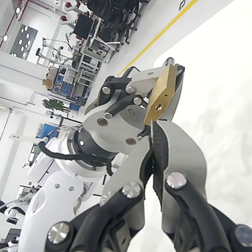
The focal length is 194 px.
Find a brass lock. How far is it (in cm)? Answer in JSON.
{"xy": [161, 93], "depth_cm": 16.3}
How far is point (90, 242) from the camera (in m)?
0.065
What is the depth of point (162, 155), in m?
0.104
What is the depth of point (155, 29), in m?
2.985
